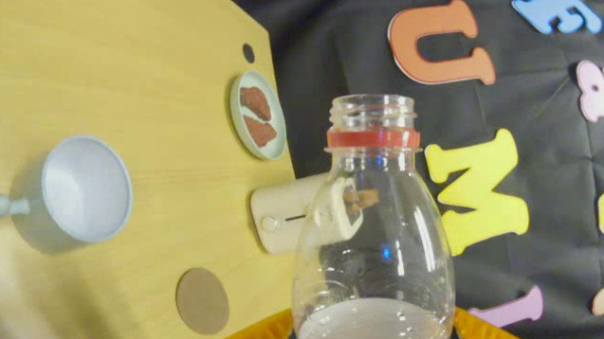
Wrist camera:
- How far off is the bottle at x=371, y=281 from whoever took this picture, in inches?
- 3.5 inches
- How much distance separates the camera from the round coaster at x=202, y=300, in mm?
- 378 millimeters
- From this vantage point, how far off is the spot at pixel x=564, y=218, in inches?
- 27.4 inches
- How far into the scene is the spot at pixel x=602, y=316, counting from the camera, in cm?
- 62.2 centimeters
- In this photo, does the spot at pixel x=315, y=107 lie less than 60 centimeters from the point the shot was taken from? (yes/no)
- no
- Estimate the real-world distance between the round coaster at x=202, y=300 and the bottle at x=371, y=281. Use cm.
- 36.9 centimeters
